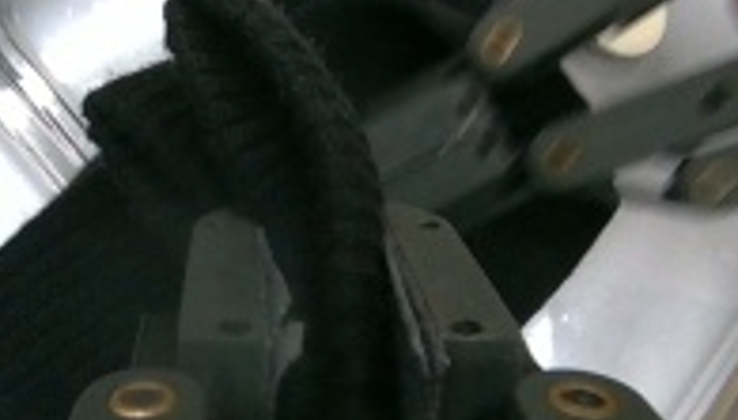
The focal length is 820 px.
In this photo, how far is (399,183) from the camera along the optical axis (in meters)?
0.122

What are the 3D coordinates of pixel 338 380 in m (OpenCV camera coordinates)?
(-0.003, 0.017, 0.084)

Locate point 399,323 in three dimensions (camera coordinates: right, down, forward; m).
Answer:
(0.003, 0.012, 0.084)

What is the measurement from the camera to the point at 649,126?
135 millimetres

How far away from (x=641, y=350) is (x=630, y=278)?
18mm

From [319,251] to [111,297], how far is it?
4.9 cm

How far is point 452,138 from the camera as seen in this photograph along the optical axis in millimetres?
129

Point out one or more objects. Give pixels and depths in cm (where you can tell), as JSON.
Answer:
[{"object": "black sock", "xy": [289, 236], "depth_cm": 9.3}, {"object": "clear tray", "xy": [9, 51]}]

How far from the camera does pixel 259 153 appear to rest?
9.7 centimetres

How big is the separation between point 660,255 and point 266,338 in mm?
173

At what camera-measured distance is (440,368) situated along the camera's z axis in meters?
0.075

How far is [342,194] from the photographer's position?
93 millimetres

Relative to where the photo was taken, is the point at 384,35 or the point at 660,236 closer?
the point at 384,35

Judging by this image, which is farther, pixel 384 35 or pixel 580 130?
pixel 384 35

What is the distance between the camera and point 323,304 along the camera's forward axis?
0.088 meters

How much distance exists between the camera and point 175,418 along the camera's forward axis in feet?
0.216

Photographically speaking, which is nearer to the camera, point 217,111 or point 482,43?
point 217,111

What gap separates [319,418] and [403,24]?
0.115m
